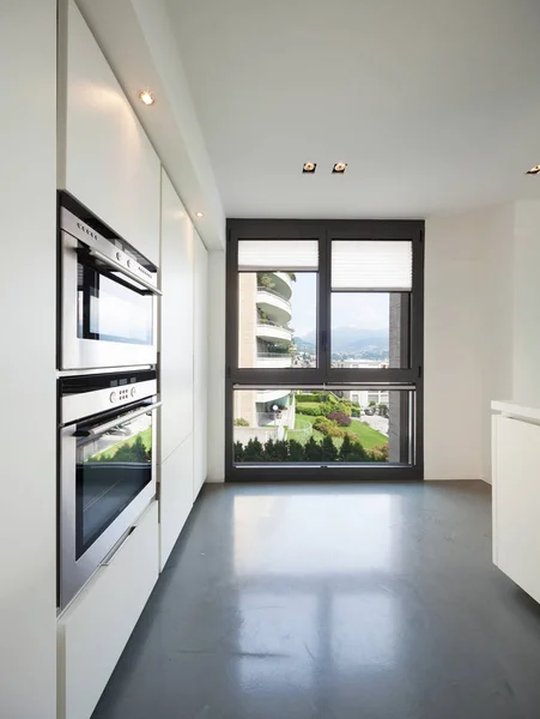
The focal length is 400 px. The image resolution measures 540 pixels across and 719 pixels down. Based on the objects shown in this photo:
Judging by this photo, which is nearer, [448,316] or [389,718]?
[389,718]

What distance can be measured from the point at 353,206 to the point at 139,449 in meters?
2.97

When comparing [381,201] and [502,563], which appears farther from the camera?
[381,201]

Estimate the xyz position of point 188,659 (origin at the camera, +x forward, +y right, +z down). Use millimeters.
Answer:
(1598, -324, 1192)

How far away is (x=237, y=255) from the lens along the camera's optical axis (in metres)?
4.05

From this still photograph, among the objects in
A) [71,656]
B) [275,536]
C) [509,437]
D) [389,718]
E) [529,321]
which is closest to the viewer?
[71,656]

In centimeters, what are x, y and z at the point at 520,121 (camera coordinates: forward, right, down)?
(238, 148, -141)

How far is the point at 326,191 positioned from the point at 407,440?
259cm

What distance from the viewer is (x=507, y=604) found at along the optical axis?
1.99 m

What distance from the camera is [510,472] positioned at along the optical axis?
2039mm

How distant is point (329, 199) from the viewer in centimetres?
353

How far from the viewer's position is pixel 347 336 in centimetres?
412

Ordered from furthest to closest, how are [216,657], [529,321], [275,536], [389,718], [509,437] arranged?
[529,321]
[275,536]
[509,437]
[216,657]
[389,718]

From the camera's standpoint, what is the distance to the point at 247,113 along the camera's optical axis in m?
2.29

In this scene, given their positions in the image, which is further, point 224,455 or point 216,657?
point 224,455

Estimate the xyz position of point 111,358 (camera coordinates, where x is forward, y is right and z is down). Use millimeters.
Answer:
(1419, -558, -2)

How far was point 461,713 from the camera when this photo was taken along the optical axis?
53.2 inches

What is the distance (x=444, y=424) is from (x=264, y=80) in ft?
11.2

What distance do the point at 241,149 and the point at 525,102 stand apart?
1661 mm

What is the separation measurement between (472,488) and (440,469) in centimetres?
34

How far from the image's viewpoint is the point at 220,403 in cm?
399

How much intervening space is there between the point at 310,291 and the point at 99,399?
3.08 m

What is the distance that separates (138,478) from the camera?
1.73 m
